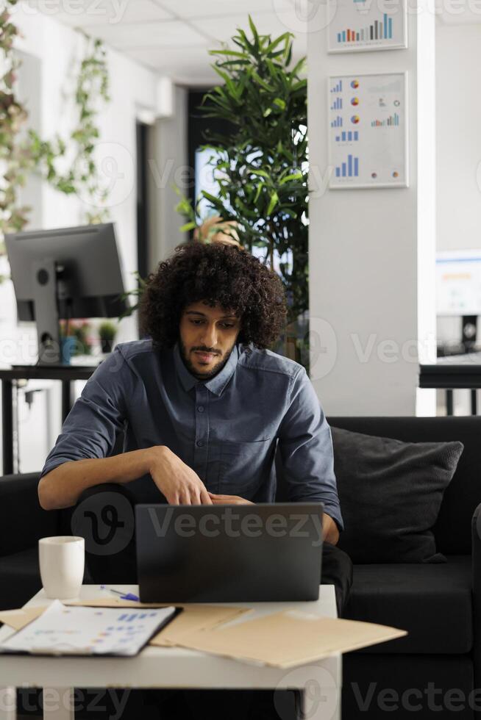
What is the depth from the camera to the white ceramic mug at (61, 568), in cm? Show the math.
Edge pixels: (61, 536), (61, 600)
Actual size across the line of sight ≈ 10.6 cm
Size in the image = 600 − 536 = 64 px
Focal length ≈ 910 px
Distance from the camera = focal length × actual size / size in the image = 910 × 10.6 / 64 = 150.7 cm
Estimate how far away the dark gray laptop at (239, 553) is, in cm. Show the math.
Edge pixels: (136, 554), (322, 553)
Actual size across the line of sight ≈ 29.0 cm
Size in the image = √((322 − 136)² + (554 − 553)²) = 186 px
Distance from the camera = focal length × actual size / size in the image = 910 × 29.0 / 186 = 141.9 cm
